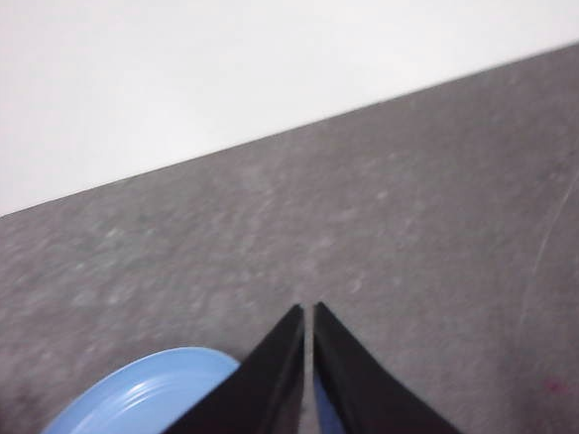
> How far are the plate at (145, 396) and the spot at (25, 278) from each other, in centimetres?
The distance is about 39.7 centimetres.
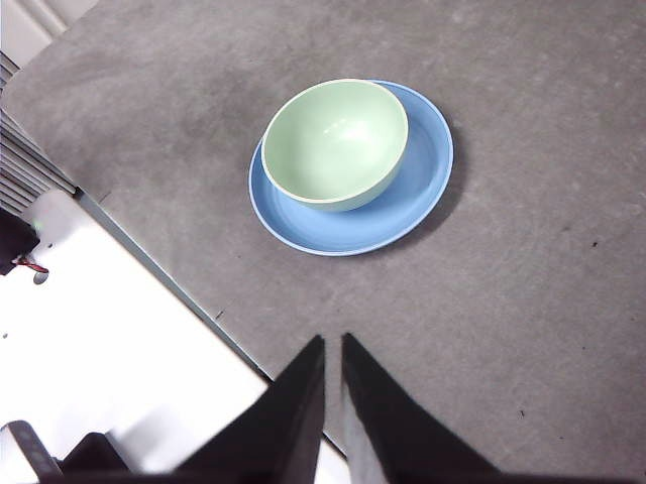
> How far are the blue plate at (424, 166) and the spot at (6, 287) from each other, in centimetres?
The distance is about 46.9 centimetres.
